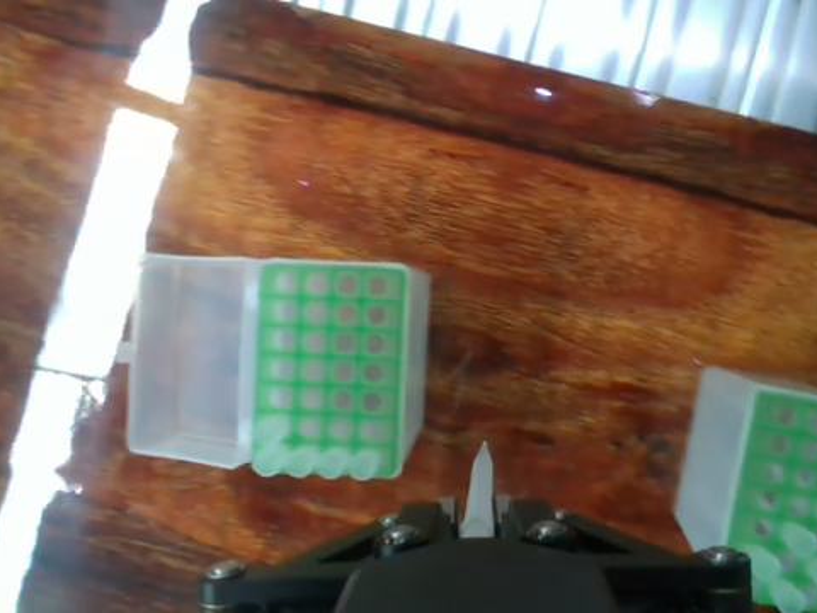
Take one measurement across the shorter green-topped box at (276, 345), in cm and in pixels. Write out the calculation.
Real size ≈ 12.3 cm
Edges: (272, 474), (280, 260)
Size in the image = √((280 - 272)² + (474 - 260)²) = 214 px
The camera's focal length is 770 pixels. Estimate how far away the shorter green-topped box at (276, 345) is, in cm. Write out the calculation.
Depth = focal length · real size / size in the image = 770 · 12.3 / 214 = 44.3 cm
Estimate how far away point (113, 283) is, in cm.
58.3
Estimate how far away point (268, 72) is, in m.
0.57
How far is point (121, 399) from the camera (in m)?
0.59
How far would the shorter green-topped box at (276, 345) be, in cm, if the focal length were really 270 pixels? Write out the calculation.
Depth = focal length · real size / size in the image = 270 · 12.3 / 214 = 15.5 cm
